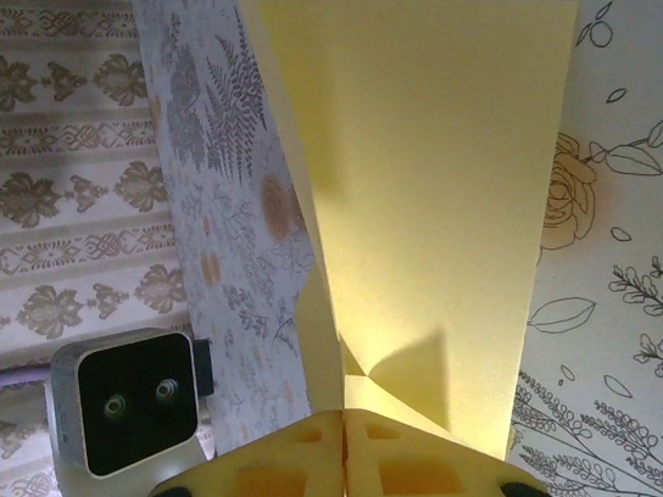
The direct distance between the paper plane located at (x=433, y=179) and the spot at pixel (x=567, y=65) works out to 3.9 centimeters.
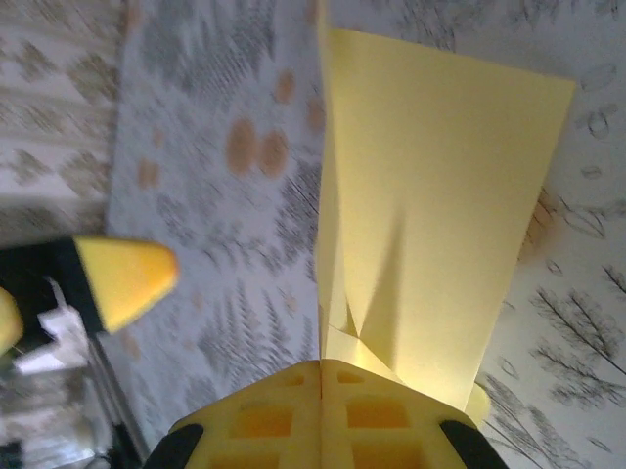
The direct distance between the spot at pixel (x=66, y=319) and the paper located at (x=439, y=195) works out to 22.0 centimeters.
